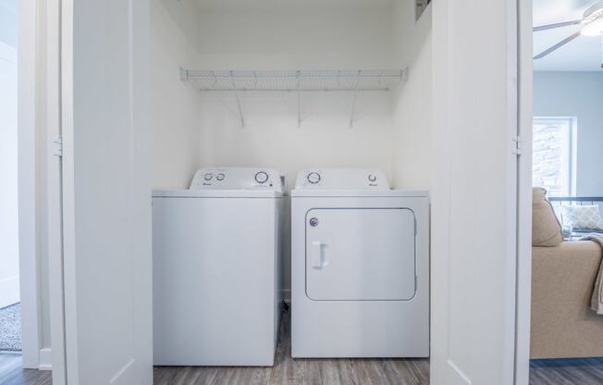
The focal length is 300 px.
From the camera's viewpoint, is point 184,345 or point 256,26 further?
point 256,26

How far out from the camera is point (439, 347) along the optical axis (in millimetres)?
1225

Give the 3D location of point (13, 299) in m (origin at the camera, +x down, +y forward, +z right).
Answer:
(0.83, 2.31, -2.25)

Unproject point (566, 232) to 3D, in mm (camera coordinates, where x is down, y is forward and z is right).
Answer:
(317, 2336, 2090)

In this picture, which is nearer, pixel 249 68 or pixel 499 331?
pixel 499 331

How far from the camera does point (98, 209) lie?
98 centimetres

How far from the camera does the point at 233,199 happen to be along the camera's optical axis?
1.49 m

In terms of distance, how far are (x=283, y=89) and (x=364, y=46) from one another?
2.39 feet

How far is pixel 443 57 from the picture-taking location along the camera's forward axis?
1.22 metres

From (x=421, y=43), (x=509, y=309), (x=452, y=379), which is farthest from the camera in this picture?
(x=421, y=43)

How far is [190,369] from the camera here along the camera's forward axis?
4.87ft

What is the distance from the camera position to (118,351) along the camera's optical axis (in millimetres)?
1086

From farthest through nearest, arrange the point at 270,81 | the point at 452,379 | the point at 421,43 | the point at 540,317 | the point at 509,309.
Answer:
the point at 270,81
the point at 421,43
the point at 540,317
the point at 452,379
the point at 509,309

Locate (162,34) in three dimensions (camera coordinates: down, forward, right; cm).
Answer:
(-93, 175, -82)

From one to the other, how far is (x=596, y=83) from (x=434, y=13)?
4565 mm

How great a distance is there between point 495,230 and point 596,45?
409 cm

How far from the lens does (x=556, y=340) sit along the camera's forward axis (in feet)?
4.71

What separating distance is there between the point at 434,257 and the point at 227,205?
3.25 feet

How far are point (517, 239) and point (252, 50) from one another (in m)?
2.19

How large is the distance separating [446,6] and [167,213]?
154 centimetres

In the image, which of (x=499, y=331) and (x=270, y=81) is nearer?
(x=499, y=331)

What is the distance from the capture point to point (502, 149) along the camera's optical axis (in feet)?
2.94

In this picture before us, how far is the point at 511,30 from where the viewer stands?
0.86 meters
